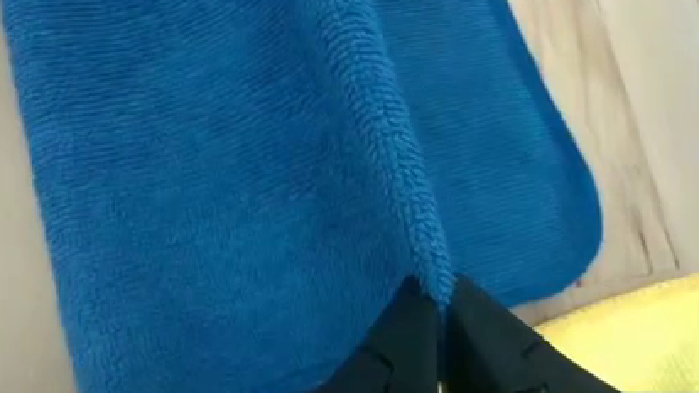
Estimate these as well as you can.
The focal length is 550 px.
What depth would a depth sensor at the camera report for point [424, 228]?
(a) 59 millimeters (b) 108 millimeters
(b)

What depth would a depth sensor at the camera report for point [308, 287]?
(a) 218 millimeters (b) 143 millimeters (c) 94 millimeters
(b)

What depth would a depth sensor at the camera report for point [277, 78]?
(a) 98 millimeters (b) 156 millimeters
(b)

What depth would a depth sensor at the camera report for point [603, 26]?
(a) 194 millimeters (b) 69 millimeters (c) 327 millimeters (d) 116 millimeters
(a)

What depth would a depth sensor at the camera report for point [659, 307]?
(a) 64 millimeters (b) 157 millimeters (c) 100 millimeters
(b)

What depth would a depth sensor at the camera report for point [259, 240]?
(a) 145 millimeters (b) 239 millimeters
(a)

